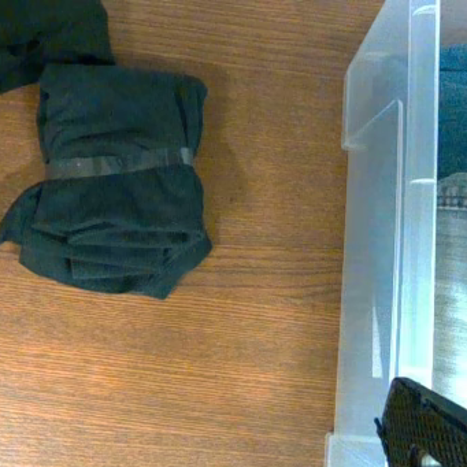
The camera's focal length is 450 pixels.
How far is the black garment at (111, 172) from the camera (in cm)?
30.5
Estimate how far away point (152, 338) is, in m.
0.318
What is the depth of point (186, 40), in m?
0.346
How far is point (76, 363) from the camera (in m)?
0.316
